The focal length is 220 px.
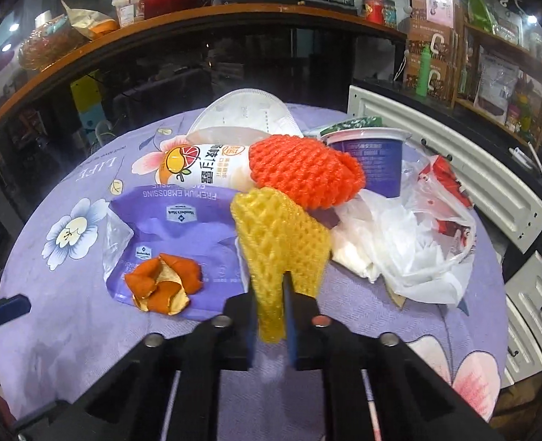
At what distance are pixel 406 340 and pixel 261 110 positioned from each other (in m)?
0.259

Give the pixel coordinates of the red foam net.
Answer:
(306, 172)

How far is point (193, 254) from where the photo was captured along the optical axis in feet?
0.556

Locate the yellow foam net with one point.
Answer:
(280,234)

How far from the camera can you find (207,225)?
17.4 cm

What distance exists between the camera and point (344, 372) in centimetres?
5.2

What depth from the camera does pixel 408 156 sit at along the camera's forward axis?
292 millimetres

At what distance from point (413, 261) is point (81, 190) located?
0.476 m

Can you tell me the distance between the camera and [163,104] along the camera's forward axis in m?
1.198

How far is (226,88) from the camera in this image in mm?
1673

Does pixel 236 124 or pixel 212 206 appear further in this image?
pixel 236 124

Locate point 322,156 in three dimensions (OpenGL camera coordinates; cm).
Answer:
(3.2, 4.0, -13.3)

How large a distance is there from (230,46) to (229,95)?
77.87 inches

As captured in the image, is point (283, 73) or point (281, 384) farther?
point (283, 73)

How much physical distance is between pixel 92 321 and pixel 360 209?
0.254m

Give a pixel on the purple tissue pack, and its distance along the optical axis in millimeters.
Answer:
[183, 219], 175 millimeters

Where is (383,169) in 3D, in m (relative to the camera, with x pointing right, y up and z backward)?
(0.098, 0.044, -0.173)

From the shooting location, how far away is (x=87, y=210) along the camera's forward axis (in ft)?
0.817

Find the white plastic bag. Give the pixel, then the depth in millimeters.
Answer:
(414, 256), 139 millimeters

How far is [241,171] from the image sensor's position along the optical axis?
0.625 ft

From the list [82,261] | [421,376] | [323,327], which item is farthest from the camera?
[82,261]
